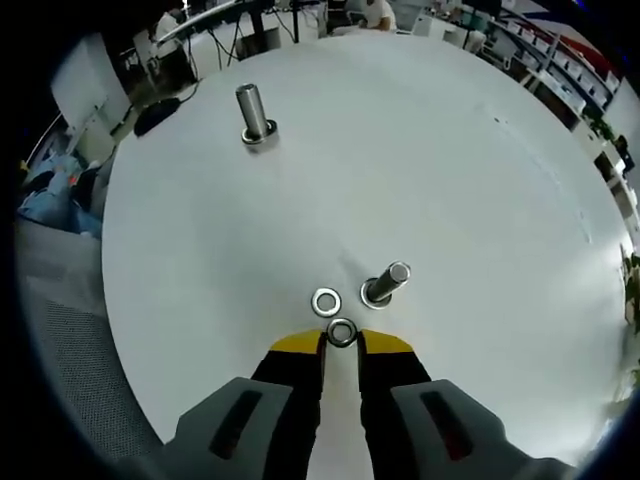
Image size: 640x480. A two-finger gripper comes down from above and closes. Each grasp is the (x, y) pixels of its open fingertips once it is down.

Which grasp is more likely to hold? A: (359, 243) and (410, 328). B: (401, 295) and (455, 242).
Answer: A

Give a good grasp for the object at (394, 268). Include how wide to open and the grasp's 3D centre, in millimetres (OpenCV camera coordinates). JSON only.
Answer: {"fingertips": [[345, 278], [415, 296]], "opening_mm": 38, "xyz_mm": [24, 25, 103]}

